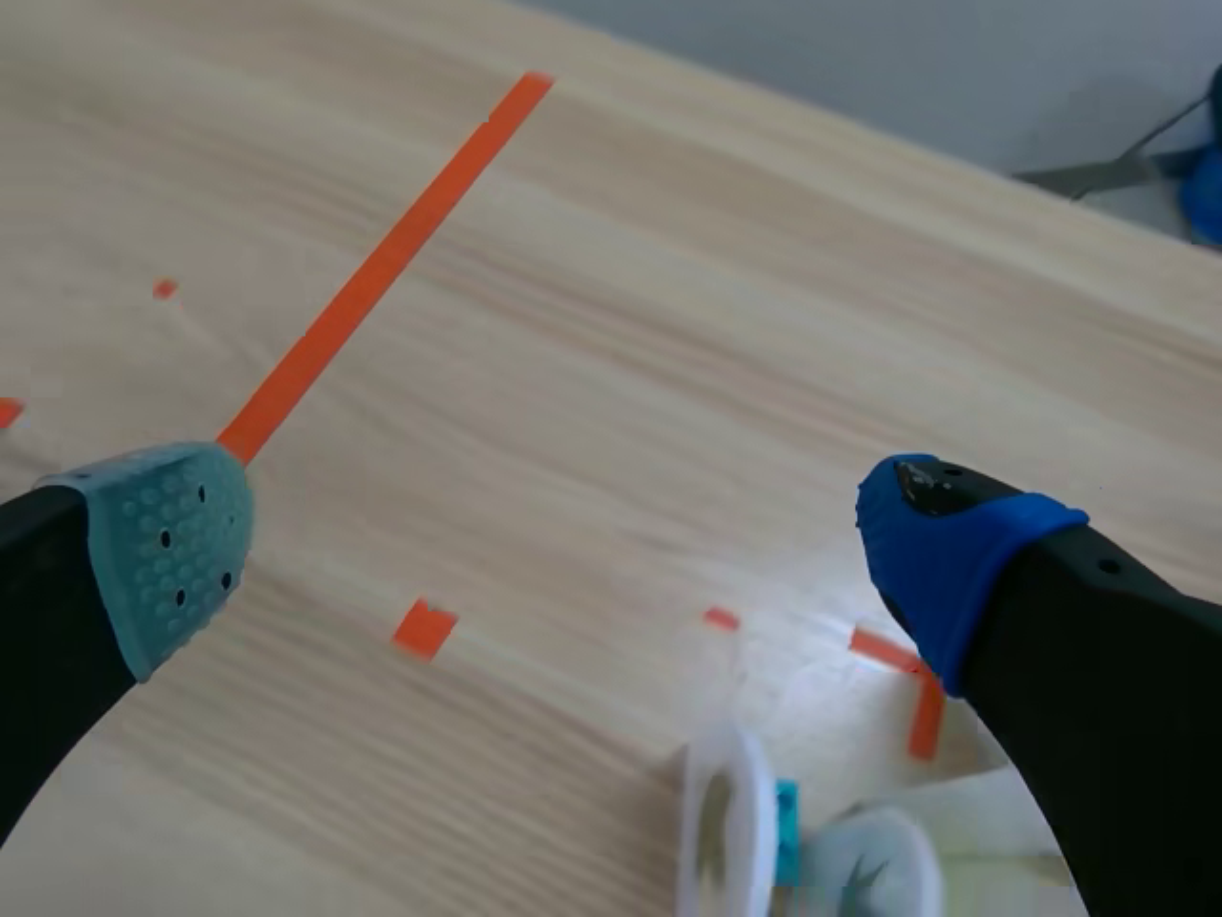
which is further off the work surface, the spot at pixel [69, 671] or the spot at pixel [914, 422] the spot at pixel [69, 671]
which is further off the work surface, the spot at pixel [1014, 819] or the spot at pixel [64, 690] the spot at pixel [64, 690]
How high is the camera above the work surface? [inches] 11.9 in
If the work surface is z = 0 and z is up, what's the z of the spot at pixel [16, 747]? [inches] 8.6 in
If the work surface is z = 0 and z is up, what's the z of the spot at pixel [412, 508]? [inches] 0.0 in
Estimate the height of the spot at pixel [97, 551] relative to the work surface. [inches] 8.7 in
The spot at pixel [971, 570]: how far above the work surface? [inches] 8.7 in
